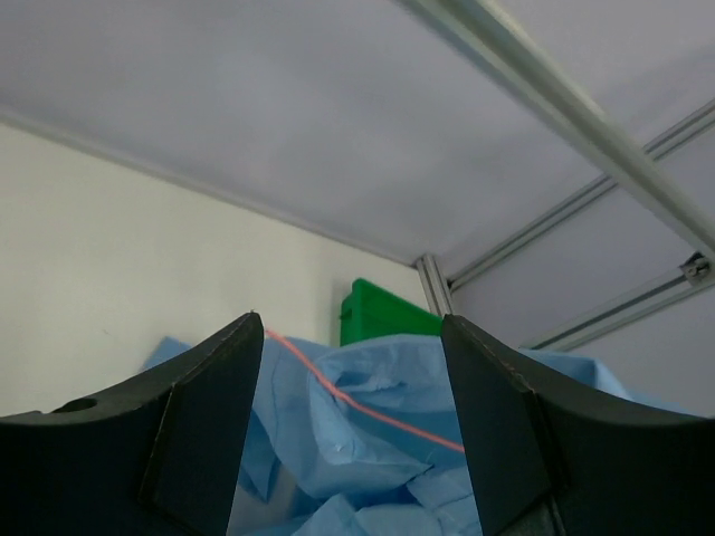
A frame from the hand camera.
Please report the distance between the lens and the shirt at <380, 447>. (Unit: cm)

Maybe 31.3 centimetres.

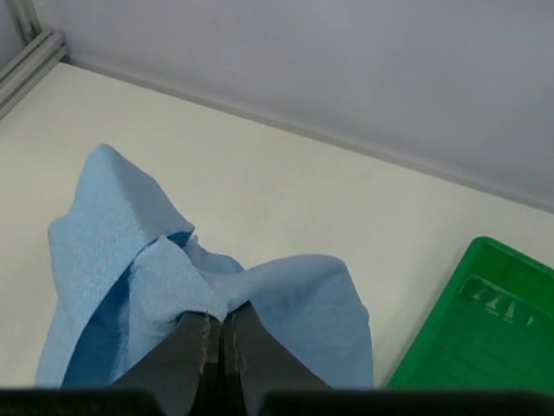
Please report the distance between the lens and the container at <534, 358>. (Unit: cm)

Maybe 62.0 centimetres.

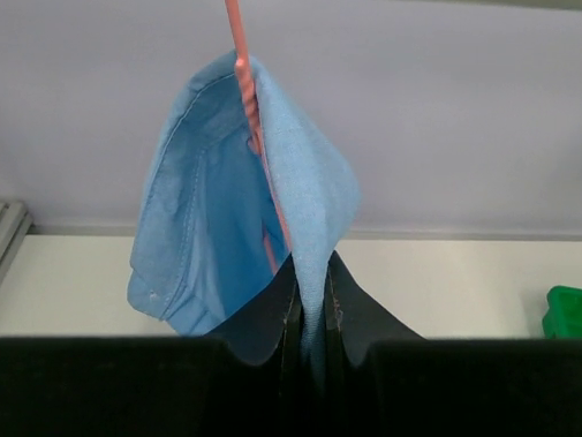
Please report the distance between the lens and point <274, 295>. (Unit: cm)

Maybe 10.4 centimetres.

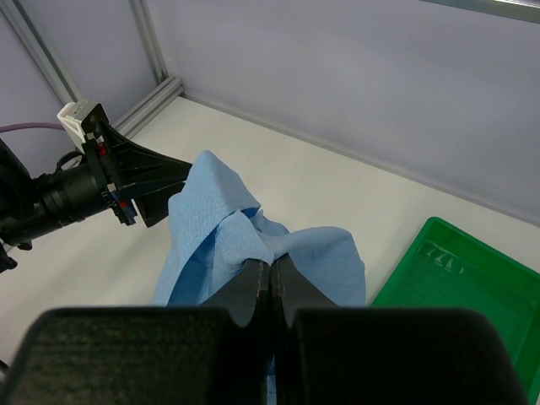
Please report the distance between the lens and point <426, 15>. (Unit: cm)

Maybe 52.1 centimetres.

